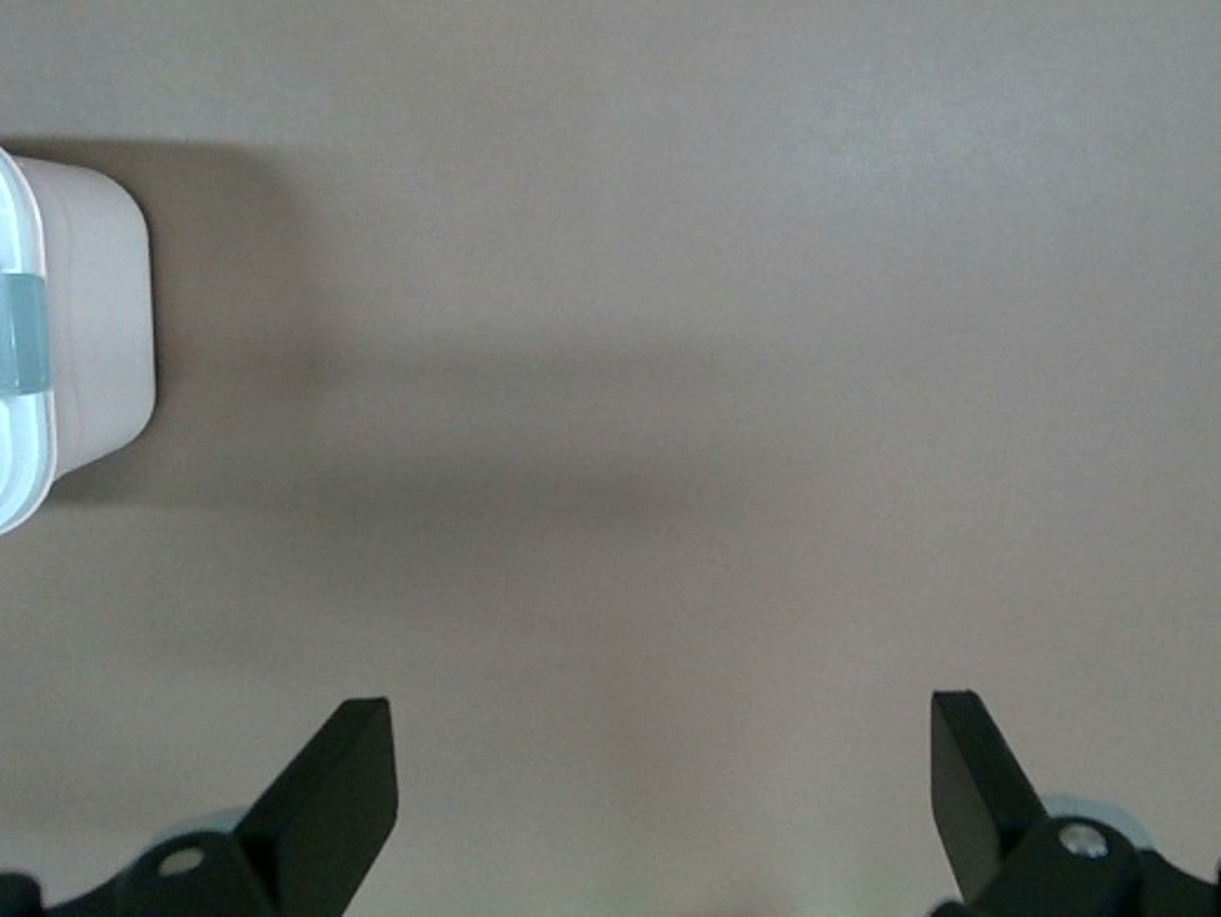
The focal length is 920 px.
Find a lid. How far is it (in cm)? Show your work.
Pixel: (8, 399)
Edge pixels: (10, 159), (10, 526)
Apparent size = 526 - 159 = 367 px
Actual size ≈ 20.5 cm
Depth = focal length · actual size / apparent size = 920 · 20.5 / 367 = 51.4 cm
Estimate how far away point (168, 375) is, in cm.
64.3
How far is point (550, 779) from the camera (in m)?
0.685
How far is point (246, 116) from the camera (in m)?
0.609
